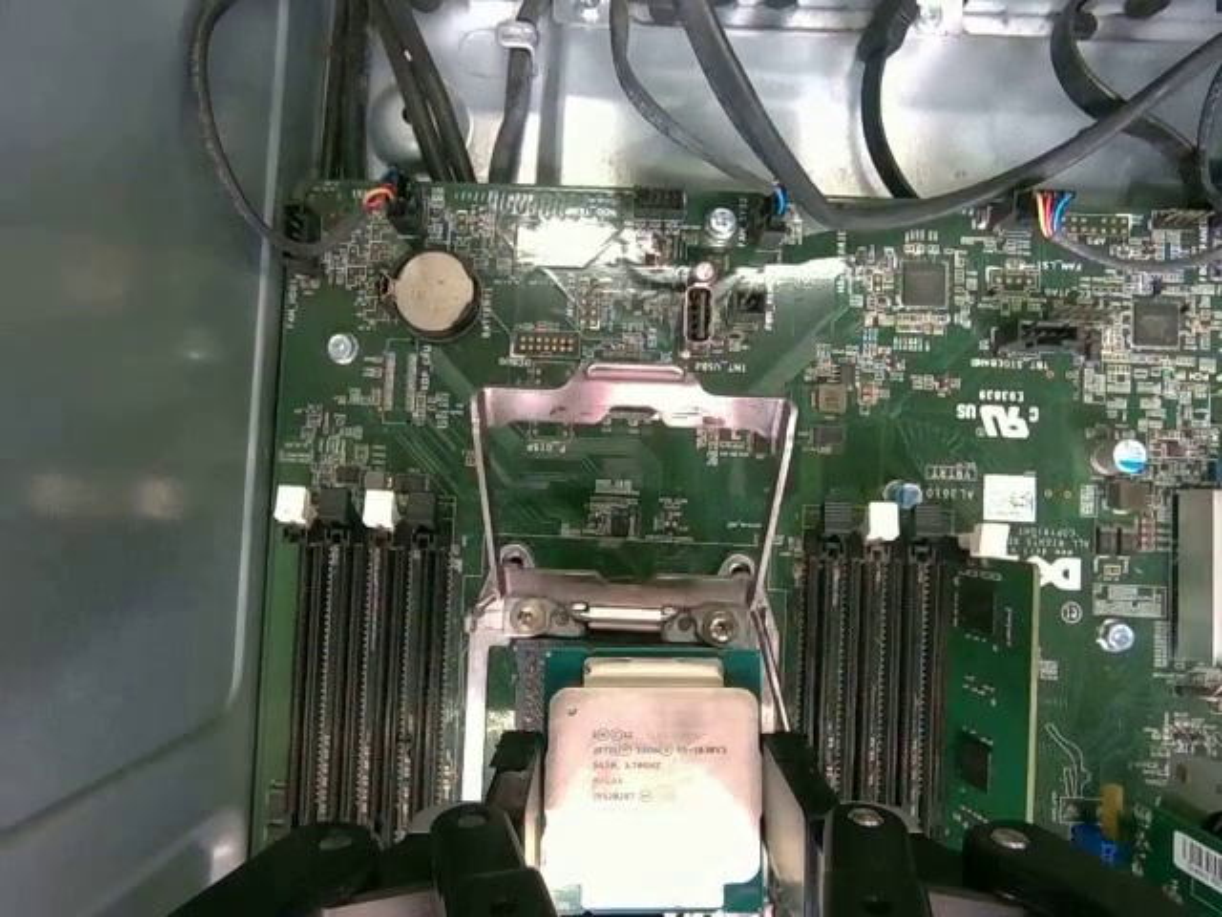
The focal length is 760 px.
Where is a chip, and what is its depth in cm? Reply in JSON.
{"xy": [1156, 316], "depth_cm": 18.7}
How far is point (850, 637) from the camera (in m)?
0.183
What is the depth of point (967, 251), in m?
0.190
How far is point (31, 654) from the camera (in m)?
0.118
